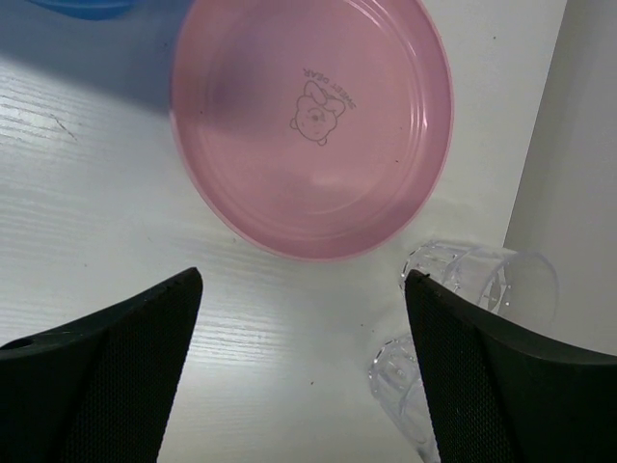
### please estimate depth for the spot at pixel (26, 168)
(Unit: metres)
0.202 metres

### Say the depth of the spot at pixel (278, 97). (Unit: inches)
9.8 inches

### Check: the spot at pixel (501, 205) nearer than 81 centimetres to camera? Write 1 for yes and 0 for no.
1

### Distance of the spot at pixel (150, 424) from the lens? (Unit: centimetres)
10.7 centimetres

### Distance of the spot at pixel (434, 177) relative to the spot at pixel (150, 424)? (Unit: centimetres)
24.3 centimetres

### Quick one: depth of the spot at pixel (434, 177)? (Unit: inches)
11.2 inches

